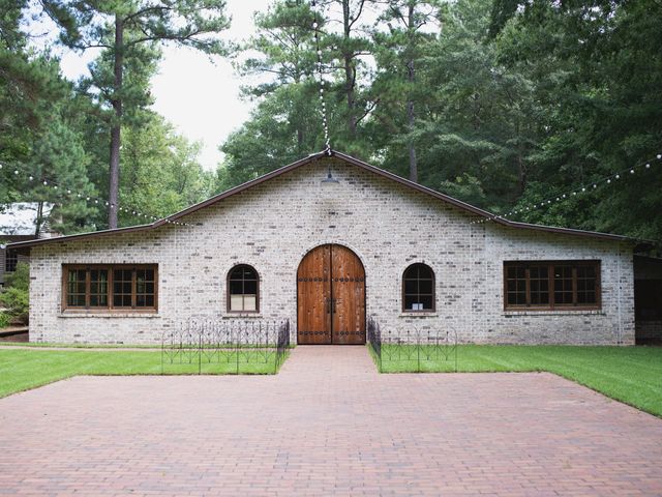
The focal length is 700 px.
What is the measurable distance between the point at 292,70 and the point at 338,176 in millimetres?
23040

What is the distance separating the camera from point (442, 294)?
725 inches

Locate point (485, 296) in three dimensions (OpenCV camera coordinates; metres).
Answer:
(4.07, 1.27, 18.39)

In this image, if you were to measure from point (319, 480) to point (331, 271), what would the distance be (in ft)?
41.8

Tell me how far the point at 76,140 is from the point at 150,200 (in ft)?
34.9

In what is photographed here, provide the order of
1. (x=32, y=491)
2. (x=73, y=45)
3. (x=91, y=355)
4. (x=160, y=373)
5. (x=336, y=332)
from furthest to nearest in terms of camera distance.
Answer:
(x=73, y=45) → (x=336, y=332) → (x=91, y=355) → (x=160, y=373) → (x=32, y=491)

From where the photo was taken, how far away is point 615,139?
17.8 m

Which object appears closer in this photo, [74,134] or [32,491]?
[32,491]

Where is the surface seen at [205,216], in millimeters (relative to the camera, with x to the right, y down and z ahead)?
(-3344, -839, 18578)

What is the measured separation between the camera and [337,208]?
18.6m

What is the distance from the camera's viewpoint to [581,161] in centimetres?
2655

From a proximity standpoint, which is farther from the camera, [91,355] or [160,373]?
[91,355]

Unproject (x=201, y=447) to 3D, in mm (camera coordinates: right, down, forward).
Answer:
(-1310, 2009, 7047)

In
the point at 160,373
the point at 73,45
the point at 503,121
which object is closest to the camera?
the point at 160,373

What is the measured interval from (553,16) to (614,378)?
11031mm

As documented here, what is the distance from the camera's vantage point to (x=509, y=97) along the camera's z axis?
3144 cm

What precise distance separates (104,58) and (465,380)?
981 inches

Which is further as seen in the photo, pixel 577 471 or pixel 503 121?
pixel 503 121

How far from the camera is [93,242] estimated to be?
1859 cm

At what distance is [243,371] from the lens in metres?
12.8

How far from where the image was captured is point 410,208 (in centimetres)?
1855

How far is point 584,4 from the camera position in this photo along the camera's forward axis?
17.1m

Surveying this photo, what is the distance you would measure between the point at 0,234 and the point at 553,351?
32184 mm
